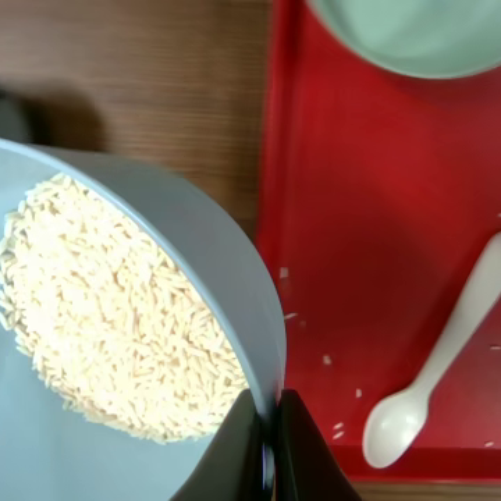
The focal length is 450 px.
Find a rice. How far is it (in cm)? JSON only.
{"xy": [107, 313], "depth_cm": 13.2}
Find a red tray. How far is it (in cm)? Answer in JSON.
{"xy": [404, 157], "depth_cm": 23.2}
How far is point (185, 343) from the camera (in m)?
0.13
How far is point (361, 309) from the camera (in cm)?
25.6
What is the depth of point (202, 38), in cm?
21.3
